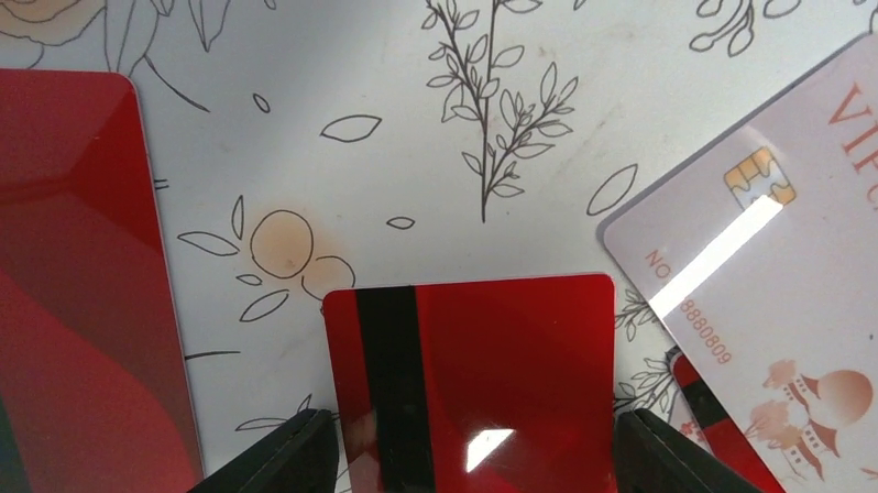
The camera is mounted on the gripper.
- You're looking through the wrist camera. How would you move to aim straight at the white VIP card at pixel 772,244? A rough figure will do. Reply in plain English.
- 2 in right and 2 in up to line up with the white VIP card at pixel 772,244.
- Relative to where the hand is now, is the red credit card at pixel 730,446 left or right? Tell me briefly.
- Pretty sure it's right.
